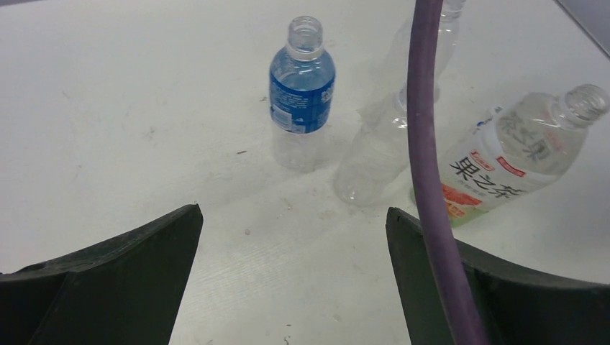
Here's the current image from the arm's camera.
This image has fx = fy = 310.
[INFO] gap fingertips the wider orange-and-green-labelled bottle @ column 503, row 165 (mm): 220
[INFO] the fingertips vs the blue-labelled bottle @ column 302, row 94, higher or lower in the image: lower
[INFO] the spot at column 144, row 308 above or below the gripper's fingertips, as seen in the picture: below
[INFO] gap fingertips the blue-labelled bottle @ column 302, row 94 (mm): 152
